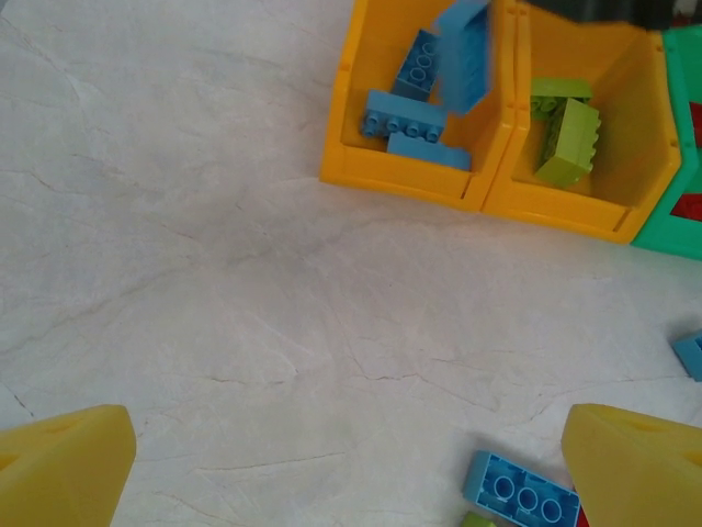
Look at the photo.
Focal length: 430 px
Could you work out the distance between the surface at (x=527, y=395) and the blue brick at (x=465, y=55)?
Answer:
Somewhere around 24 centimeters.
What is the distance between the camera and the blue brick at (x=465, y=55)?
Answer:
It's about 29 centimeters away.
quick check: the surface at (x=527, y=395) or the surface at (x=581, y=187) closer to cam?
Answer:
The nearer one is the surface at (x=527, y=395).
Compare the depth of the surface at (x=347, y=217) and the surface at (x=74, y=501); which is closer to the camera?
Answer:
Looks like the surface at (x=74, y=501).
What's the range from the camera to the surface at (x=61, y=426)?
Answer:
Somewhere near 8 centimeters.
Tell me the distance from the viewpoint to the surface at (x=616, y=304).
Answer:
34 centimeters.
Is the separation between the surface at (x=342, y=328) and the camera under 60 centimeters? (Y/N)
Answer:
Y
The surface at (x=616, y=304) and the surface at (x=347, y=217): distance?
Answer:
Approximately 22 centimeters.
